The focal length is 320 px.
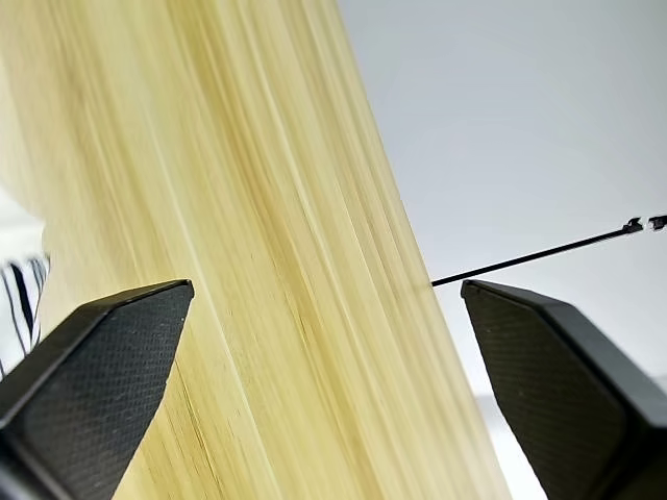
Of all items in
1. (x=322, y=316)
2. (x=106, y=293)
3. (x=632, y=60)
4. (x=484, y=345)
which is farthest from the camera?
(x=632, y=60)

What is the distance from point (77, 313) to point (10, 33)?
0.234m

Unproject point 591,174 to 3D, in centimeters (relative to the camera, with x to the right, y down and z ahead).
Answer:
(73.0, -26.6, 88.7)

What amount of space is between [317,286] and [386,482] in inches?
9.47

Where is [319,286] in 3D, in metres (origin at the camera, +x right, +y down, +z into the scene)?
(-0.015, 0.021, 0.370)

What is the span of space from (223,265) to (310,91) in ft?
1.271

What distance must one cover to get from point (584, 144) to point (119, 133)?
1095 mm

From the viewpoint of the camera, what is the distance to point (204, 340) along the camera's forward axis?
22.9 centimetres

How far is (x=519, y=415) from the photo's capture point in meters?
0.073

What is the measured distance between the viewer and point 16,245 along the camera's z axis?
0.511 ft

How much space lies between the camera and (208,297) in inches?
9.55

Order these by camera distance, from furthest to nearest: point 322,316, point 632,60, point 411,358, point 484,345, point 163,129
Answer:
point 632,60 > point 411,358 > point 322,316 > point 163,129 > point 484,345

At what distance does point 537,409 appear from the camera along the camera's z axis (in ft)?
0.220

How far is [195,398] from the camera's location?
0.690ft

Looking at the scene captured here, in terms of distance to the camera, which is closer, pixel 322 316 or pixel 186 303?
pixel 186 303

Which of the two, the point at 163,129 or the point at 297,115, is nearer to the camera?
the point at 163,129

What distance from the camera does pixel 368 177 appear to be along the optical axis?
0.634 metres

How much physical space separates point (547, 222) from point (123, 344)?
3.647 feet

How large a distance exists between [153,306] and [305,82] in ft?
1.743

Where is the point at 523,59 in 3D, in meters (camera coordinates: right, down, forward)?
(0.510, -0.556, 0.838)

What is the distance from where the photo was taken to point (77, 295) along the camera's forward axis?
173mm

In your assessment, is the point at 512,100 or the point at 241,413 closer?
the point at 241,413

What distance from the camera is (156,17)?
285 millimetres
